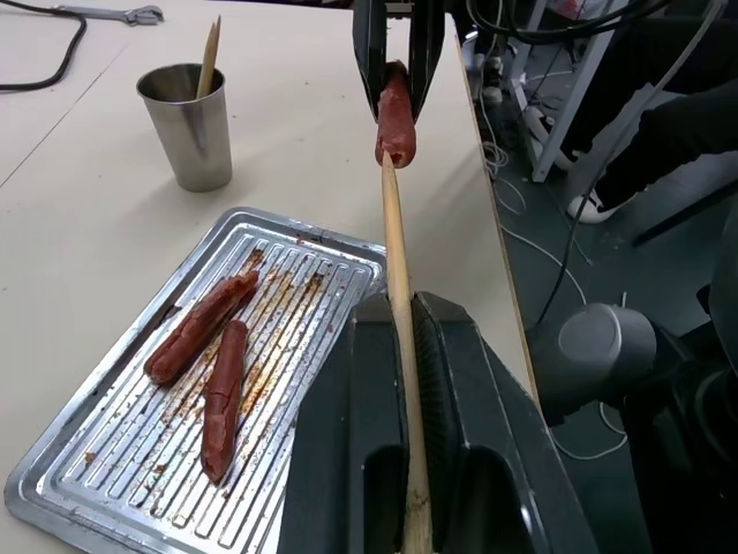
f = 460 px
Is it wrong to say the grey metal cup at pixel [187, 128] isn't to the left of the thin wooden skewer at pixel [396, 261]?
yes
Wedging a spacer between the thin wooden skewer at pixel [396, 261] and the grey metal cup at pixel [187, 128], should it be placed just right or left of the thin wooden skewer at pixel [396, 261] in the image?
left
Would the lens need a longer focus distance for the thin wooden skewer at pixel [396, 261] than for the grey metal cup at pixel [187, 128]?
no
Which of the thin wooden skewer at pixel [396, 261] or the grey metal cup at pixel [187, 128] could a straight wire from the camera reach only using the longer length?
the grey metal cup
